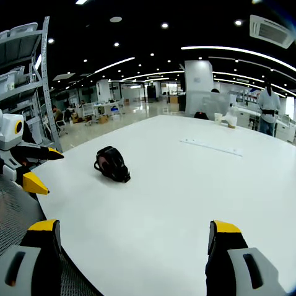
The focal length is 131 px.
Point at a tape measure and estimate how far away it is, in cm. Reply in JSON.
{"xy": [112, 163], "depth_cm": 33.9}
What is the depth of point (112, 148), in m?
0.350
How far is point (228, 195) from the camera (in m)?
0.252
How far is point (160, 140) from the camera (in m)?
0.598
